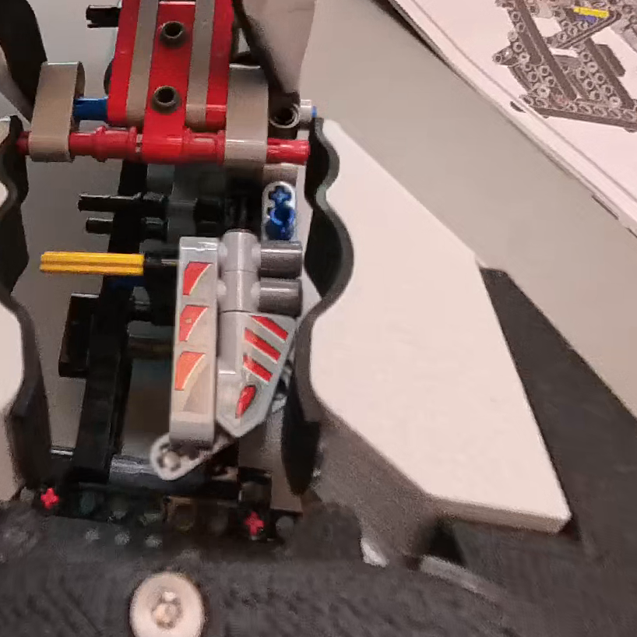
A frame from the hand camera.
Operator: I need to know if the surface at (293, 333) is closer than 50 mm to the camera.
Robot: No
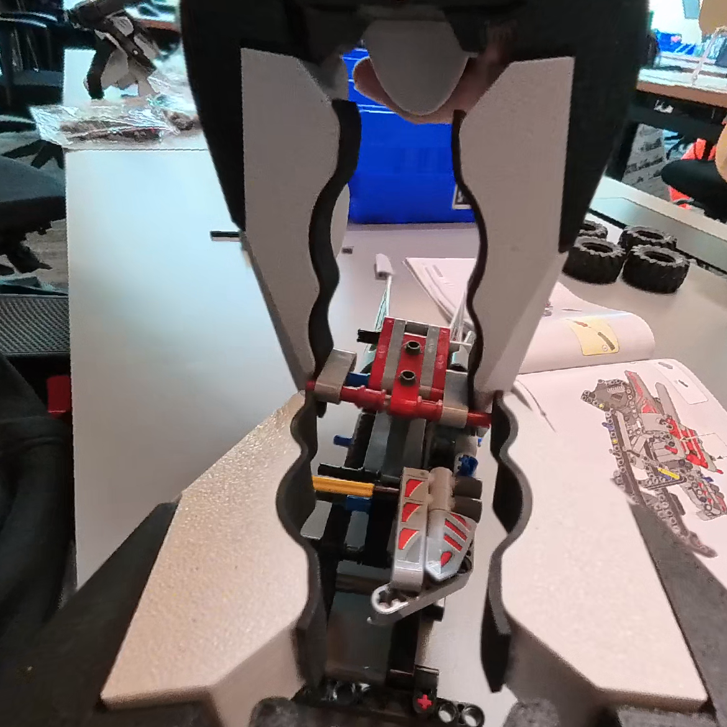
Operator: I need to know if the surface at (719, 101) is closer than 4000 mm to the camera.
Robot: Yes
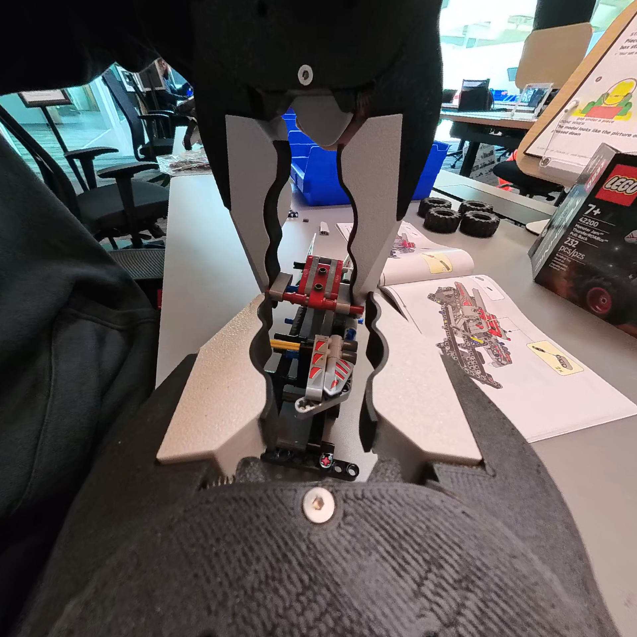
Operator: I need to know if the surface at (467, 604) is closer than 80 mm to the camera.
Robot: Yes
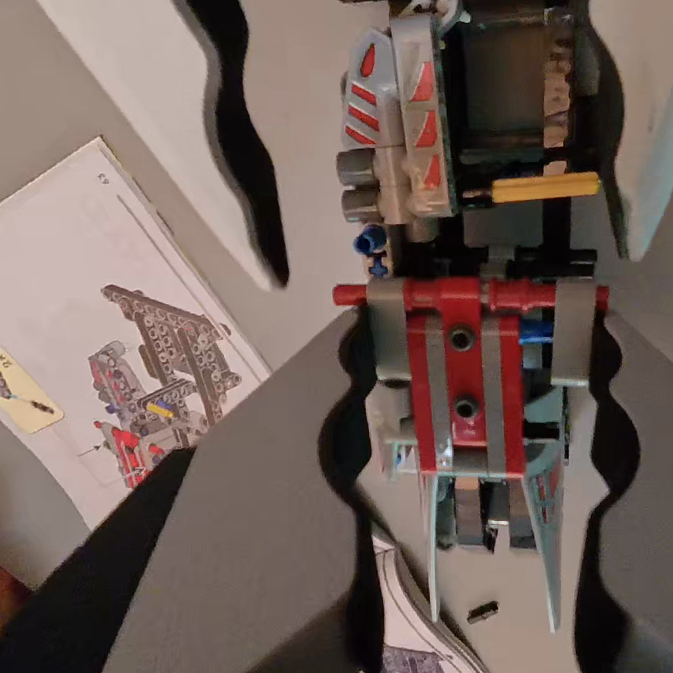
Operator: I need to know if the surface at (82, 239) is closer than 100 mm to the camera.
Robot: No
